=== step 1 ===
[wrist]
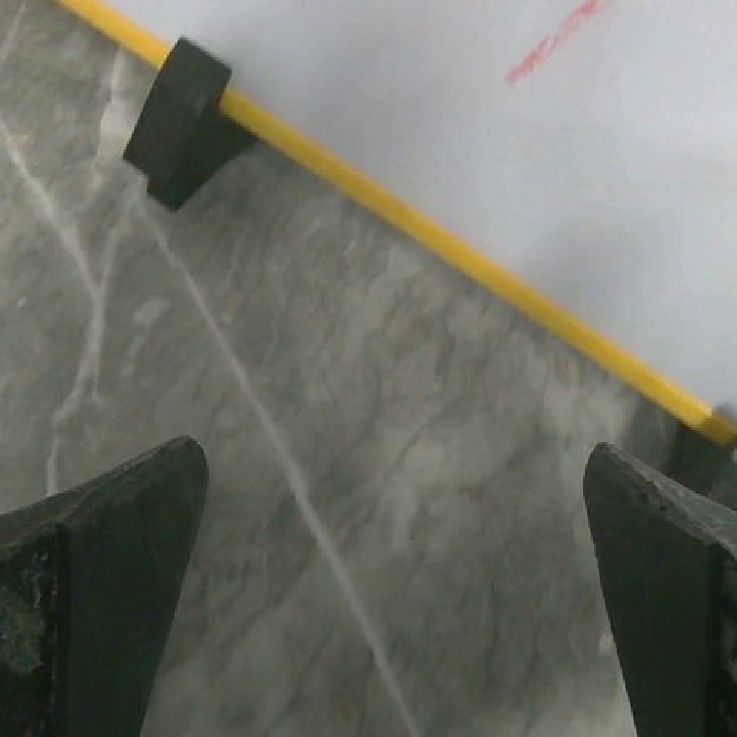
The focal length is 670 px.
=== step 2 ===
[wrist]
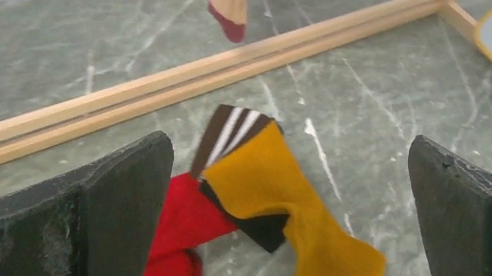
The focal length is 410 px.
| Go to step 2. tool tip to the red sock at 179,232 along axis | 39 mm |
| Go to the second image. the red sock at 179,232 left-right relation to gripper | left |
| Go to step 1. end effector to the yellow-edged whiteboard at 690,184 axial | 35 mm |
